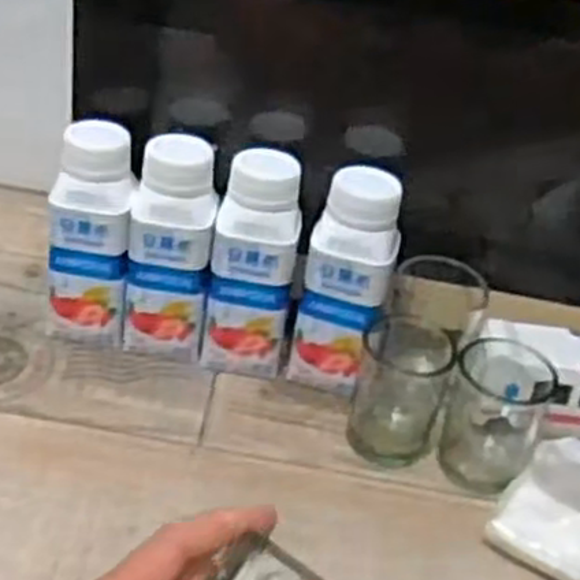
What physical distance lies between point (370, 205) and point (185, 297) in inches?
4.92

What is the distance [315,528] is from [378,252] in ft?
0.50

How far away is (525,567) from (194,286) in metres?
0.24

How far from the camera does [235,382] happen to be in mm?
607

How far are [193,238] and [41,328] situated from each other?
5.01 inches

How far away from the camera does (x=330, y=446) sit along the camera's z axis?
1.861ft

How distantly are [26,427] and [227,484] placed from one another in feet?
0.40

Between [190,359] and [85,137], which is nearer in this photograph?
[85,137]

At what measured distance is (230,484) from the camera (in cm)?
52.8

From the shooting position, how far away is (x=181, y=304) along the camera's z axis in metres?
0.59

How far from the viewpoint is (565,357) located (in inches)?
22.94

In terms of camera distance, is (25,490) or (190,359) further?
(190,359)

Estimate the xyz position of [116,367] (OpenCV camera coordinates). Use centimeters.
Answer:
(-10.7, 4.8, 59.9)

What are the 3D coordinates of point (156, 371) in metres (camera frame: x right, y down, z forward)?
(-0.083, 0.050, 0.602)

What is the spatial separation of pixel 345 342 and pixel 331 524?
109mm

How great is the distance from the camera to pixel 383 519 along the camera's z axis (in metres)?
0.53

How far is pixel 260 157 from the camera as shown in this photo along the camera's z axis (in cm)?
54.9

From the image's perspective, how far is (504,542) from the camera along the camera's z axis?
0.51m

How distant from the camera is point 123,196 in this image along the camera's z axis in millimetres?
560

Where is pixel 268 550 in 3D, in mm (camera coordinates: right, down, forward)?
(-8, 98, 372)
